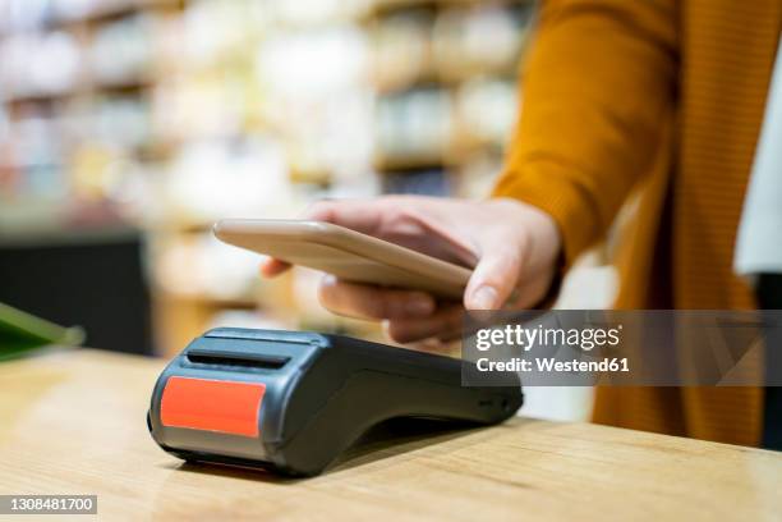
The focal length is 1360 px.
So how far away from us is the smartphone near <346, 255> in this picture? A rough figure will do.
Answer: 67 centimeters
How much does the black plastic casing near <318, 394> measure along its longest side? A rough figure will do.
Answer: 17 centimeters
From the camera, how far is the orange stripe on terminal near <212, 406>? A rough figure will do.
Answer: 61 centimeters
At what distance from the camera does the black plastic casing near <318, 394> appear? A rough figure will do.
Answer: 61 centimeters
